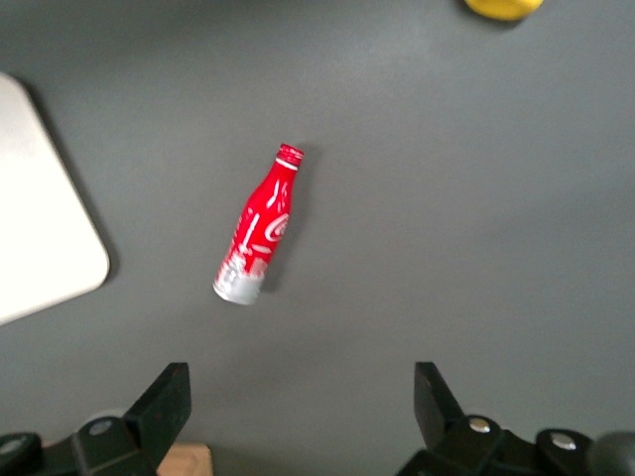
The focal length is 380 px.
Measure longest side of the coke bottle at (256, 230).
Answer: I'd guess 7.3 inches.
width check, the coke bottle at (256, 230) vs 4 inches: is it wider
True or false?
Answer: False.
Checking: how far is the tray at (40, 247) from my camera right now?
Answer: Somewhere near 18.3 inches.
